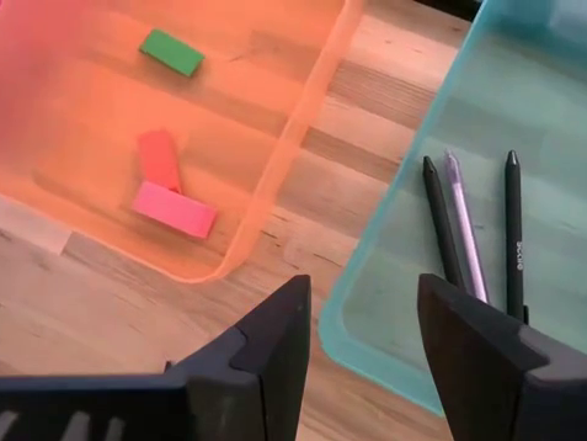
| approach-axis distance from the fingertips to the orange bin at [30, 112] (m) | 0.201 |
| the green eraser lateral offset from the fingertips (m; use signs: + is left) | 0.126 |
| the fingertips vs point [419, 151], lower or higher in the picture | lower |
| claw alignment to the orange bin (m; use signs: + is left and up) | 0.231, 0.030 |
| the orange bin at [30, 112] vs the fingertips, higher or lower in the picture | higher |
